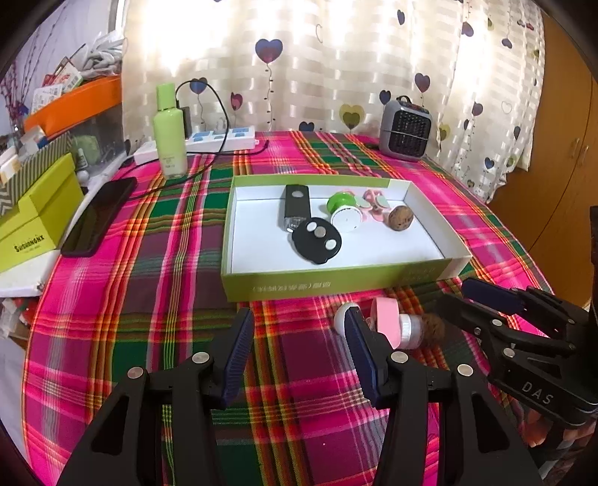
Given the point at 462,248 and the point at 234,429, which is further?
the point at 462,248

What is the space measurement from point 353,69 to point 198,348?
0.647m

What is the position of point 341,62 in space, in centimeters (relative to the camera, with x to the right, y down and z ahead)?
(10.7, -48.1, 42.2)

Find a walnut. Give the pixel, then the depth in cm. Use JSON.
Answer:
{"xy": [401, 218], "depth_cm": 24.2}

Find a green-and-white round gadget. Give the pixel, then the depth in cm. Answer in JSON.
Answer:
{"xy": [346, 211], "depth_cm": 22.4}

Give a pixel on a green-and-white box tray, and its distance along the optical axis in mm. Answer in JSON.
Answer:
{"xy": [336, 280], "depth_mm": 174}

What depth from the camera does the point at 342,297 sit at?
188 millimetres

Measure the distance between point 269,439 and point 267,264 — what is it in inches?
5.66

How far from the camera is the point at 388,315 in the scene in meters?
0.155

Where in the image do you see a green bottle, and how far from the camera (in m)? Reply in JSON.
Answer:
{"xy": [170, 131], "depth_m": 0.257}

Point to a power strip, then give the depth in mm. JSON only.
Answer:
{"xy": [217, 139], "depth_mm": 372}

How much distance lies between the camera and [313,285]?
0.173 m

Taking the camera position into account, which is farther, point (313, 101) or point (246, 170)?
point (313, 101)

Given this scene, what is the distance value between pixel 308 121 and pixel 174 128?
14.12 inches

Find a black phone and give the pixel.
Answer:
[99, 221]

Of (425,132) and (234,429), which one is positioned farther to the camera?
(425,132)

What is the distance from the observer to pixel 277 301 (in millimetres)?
181

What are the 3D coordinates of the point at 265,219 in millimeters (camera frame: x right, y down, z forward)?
(-37, -38, 249)

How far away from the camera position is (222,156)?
0.373 metres

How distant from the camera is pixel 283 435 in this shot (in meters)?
0.111

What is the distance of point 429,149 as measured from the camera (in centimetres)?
59.2

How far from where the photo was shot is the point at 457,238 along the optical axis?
0.690 feet

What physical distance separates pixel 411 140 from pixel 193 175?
428 millimetres
